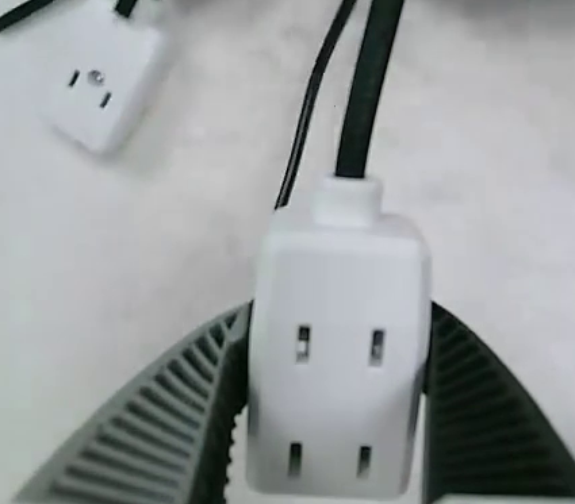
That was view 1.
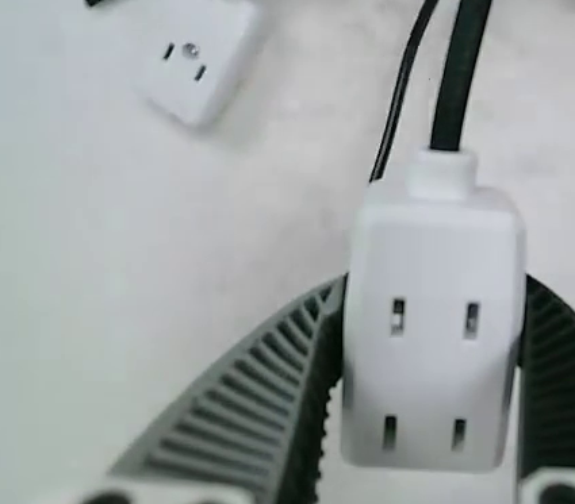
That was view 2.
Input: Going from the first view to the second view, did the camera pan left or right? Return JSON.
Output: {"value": "left"}
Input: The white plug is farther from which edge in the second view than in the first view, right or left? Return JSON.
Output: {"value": "left"}
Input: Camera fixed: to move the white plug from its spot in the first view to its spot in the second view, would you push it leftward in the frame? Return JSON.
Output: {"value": "no"}
